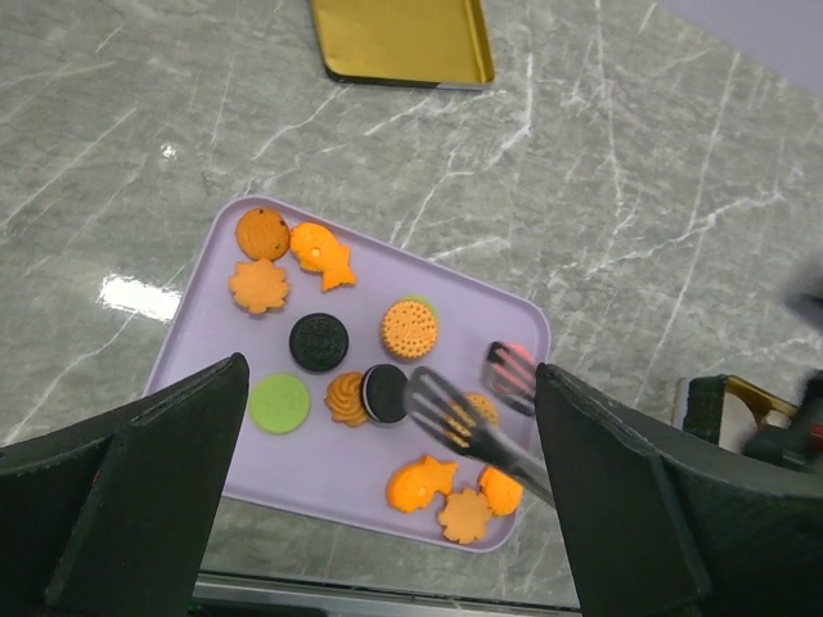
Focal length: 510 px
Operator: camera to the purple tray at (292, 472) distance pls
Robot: It's 37.4 centimetres away.
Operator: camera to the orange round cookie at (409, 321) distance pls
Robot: It's 41.3 centimetres away.
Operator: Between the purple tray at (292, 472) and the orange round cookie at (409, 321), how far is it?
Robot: About 14.7 centimetres.
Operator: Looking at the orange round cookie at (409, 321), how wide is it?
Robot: Best guess: 4.8 centimetres.
